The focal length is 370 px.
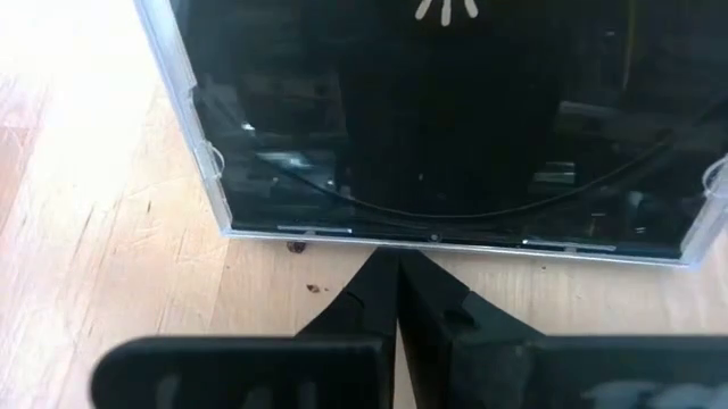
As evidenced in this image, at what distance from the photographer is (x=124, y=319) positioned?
4.43 inches

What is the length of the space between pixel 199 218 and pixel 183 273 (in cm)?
1.7

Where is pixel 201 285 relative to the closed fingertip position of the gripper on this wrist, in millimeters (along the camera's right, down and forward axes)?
(-59, 6, 3)

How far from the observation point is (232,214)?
107mm

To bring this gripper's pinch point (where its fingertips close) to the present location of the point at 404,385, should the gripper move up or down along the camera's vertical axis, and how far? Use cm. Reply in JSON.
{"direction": "down", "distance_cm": 2.9}

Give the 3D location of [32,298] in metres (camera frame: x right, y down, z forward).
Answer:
(-0.108, 0.031, 0.120)

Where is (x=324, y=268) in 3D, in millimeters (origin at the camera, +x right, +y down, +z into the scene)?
(-11, 19, 109)

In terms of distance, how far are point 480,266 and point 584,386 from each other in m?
0.067

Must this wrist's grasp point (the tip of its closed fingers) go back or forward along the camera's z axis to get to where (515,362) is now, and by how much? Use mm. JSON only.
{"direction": "back", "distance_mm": 68}

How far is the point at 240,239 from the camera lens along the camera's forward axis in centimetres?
11.4

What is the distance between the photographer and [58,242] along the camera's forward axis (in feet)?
0.405

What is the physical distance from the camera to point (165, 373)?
0.035 m

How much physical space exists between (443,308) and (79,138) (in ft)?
0.460

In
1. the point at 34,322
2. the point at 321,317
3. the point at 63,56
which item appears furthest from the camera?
the point at 63,56

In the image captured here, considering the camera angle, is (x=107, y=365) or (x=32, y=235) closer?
(x=107, y=365)

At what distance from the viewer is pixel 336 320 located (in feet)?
0.206

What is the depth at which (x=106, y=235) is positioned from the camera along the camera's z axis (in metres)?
0.121

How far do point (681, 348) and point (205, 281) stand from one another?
0.361ft

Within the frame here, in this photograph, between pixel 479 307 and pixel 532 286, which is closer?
pixel 479 307

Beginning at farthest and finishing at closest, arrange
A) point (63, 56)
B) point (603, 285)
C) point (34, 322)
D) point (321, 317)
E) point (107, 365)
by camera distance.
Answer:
point (63, 56) > point (34, 322) > point (603, 285) > point (321, 317) > point (107, 365)

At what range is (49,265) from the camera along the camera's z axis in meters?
0.122

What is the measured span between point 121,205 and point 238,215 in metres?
0.047

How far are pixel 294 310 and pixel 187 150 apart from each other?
0.212ft

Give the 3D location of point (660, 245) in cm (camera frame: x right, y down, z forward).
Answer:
(7.9, 1.1, 9.7)

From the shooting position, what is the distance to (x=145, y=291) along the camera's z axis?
11.4 cm

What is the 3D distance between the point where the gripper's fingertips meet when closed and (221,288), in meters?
0.053

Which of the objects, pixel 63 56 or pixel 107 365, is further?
pixel 63 56
